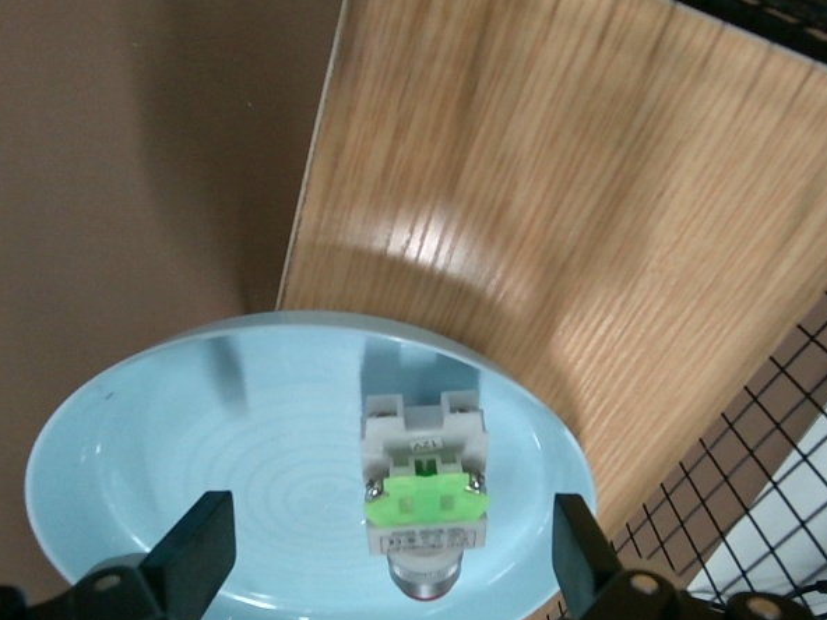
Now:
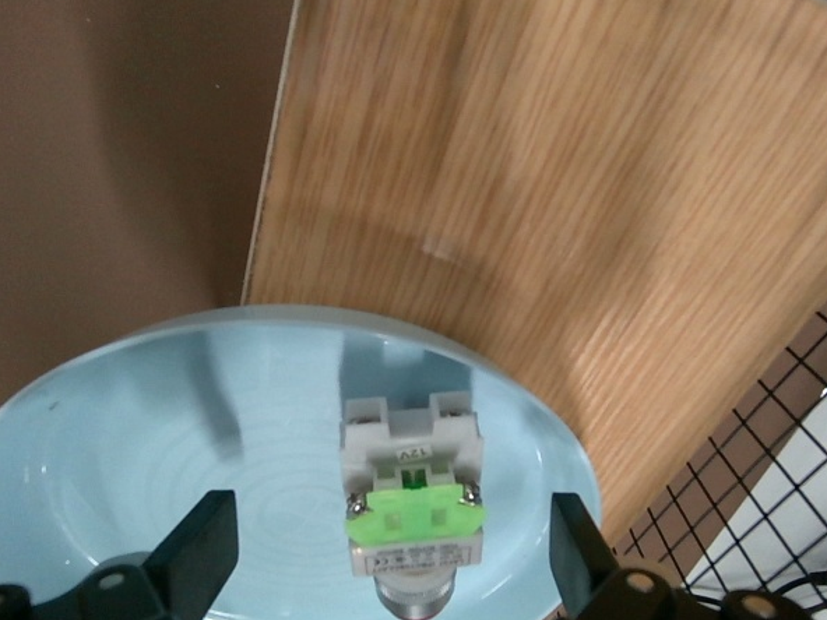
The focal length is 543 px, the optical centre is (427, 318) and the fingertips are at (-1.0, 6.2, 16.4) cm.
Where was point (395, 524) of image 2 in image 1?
[408, 507]
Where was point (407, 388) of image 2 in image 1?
[421, 387]
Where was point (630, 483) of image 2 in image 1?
[626, 481]
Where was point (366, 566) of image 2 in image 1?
[381, 545]
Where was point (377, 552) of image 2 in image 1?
[392, 532]
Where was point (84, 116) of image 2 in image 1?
[128, 132]
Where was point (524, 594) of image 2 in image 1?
[527, 580]
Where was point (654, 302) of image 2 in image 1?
[646, 313]
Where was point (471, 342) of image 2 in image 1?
[479, 346]
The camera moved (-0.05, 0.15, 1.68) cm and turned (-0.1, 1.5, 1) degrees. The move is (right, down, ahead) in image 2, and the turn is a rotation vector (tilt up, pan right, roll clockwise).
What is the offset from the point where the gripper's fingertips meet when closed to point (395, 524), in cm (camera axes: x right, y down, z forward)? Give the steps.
In image 1: (408, 507)
Lens distortion: small
Corrected for the turn = (408, 507) rotated by (0.1, -1.5, -1) degrees = (397, 507)
Parallax in y = 507 - 524 = -17 px
Pixels from centre = 507 - 318 = 189 px
Depth = (focal length * move down - pixels from centre * move ahead) / parallax = (543 * 0.15 - 189 * 1.68) / (-17) = (81.45 - 317.52) / (-17) = -236.07 / (-17) = 13.9 cm
Right of the camera = (x - centre x) * depth / focal length = (395 - 427) * 13.9 / 543 = -0.8 cm
Down from the camera = (y - centre y) * depth / focal length = (524 - 318) * 13.9 / 543 = 5.3 cm
From the fingertips = (right, down, depth) - fingertips = (-0.8, 5.3, 13.9) - (-1.0, 6.2, 16.4) = (0.2, -0.9, -2.5) cm
If I closed now, would that point be between the fingertips? maybe
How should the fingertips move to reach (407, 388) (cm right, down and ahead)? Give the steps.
In image 1: (421, 387)
Lens distortion: small
Corrected for the turn = (421, 387) rotated by (0.1, -1.5, -1) degrees = (408, 386)
Parallax in y = 386 - 388 = -2 px, too small to triangulate
Estimated depth: about 14.6 cm
Right of the camera = (x - centre x) * depth / focal length = (407 - 427) * 14.6 / 543 = -0.5 cm
Down from the camera = (y - centre y) * depth / focal length = (388 - 318) * 14.6 / 543 = 1.9 cm
From the fingertips = (right, down, depth) - fingertips = (-0.5, 1.9, 14.6) - (-1.0, 6.2, 16.4) = (0.5, -4.3, -1.8) cm
If I closed now, would that point be between the fingertips? no
